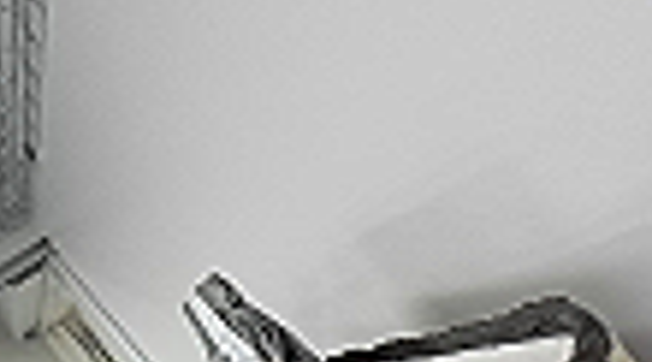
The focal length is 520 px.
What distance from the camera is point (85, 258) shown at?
1.416 meters

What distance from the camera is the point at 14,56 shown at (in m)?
0.978

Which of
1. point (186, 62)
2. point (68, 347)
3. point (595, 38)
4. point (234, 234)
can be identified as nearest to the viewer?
point (595, 38)

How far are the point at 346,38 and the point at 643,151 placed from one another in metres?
0.251

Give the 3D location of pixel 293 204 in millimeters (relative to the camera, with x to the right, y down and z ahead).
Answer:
(-40, 30, 643)

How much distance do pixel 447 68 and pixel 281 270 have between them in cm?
42.9

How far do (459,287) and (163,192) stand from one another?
55.1 cm

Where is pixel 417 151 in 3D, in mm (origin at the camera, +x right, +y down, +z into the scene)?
(84, -27, 468)

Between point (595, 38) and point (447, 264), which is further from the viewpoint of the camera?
point (447, 264)

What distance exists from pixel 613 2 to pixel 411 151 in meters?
0.206

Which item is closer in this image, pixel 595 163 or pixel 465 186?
pixel 595 163

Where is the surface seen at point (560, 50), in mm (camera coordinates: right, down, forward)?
(157, -88, 343)

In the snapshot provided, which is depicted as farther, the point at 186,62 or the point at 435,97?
the point at 186,62

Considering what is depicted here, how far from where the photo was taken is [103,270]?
1.366m

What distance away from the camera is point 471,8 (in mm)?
370

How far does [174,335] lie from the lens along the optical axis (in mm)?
1262

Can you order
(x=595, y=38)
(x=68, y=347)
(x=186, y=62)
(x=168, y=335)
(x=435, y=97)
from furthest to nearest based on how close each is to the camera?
(x=68, y=347)
(x=168, y=335)
(x=186, y=62)
(x=435, y=97)
(x=595, y=38)

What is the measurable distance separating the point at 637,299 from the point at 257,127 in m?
0.420

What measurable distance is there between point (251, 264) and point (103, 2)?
0.417 metres

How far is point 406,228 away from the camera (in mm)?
526

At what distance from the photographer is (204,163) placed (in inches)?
28.92

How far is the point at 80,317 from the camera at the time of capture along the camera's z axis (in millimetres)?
2751

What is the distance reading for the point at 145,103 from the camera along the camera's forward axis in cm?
76.8
